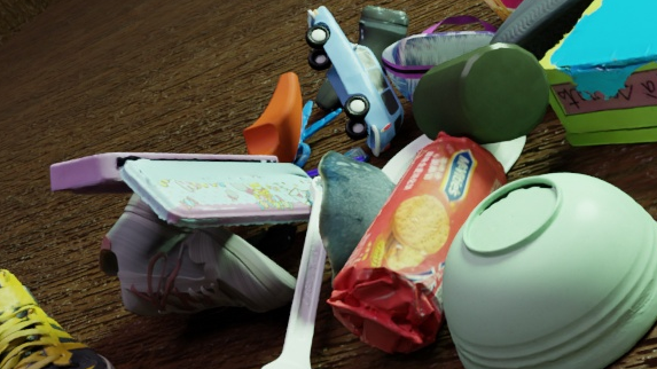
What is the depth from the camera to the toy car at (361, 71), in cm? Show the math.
Opposite edges: (314, 8), (389, 147)
True span across the view ≈ 15.0 cm
Apparent span = sqrt((389 - 314)^2 + (147 - 8)^2) = 158 px
Focal length ≈ 1050 px
Depth = focal length * true span / apparent span = 1050 * 15.0 / 158 = 99.7 cm
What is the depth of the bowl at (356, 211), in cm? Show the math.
Opposite edges: (335, 152), (335, 271)
True span across the view ≈ 9.0 cm
Apparent span = 271 - 152 = 119 px
Depth = focal length * true span / apparent span = 1050 * 9.0 / 119 = 79.4 cm
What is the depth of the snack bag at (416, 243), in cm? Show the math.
Opposite edges: (461, 137), (368, 345)
True span across the view ≈ 15.8 cm
Apparent span = sqrt((461 - 368)^2 + (345 - 137)^2) = 228 px
Depth = focal length * true span / apparent span = 1050 * 15.8 / 228 = 72.8 cm
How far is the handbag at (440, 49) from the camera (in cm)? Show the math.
Opposite edges: (393, 91), (487, 22)
True span across the view ≈ 11.3 cm
Apparent span = sqrt((487 - 393)^2 + (91 - 22)^2) = 117 px
Depth = focal length * true span / apparent span = 1050 * 11.3 / 117 = 101.4 cm
